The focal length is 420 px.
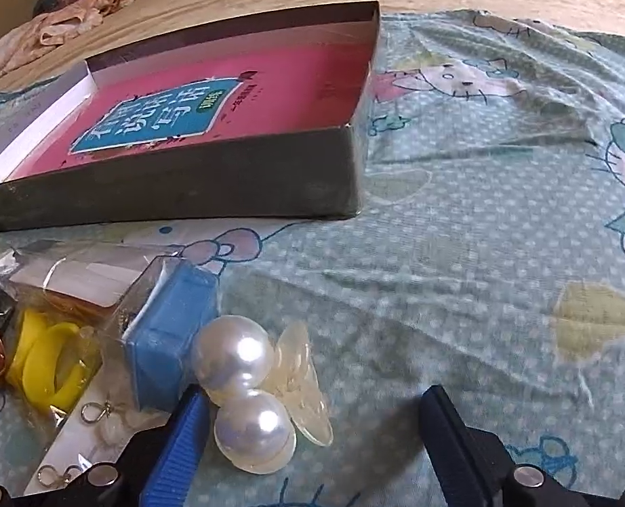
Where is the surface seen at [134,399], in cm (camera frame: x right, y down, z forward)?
(-5.7, 4.6, 11.9)

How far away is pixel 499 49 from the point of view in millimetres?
269

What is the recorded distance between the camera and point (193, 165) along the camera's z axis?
16.1cm

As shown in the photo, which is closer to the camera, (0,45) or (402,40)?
(402,40)

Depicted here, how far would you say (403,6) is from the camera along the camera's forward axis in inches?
16.36

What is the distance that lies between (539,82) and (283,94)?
175mm

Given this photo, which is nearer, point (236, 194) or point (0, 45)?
point (236, 194)

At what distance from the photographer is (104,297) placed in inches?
5.43

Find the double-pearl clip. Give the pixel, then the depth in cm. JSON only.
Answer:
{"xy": [241, 387], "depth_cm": 10.6}

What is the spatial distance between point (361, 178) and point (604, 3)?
0.651m

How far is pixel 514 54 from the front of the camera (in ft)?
0.852

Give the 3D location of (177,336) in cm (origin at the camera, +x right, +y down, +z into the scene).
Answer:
(-3.8, 2.3, 11.3)

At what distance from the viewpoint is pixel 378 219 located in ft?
0.540

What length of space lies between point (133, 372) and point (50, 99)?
1.141 ft

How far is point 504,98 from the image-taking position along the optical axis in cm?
22.5

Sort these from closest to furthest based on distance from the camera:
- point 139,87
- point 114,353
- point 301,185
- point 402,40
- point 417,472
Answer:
point 417,472 → point 114,353 → point 301,185 → point 402,40 → point 139,87

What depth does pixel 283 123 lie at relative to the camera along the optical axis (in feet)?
0.753

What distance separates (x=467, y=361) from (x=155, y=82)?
1.127 feet
